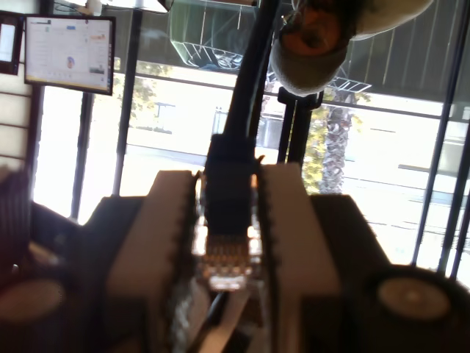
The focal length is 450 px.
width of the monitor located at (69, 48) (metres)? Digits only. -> 0.31
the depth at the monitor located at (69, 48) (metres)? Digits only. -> 2.01
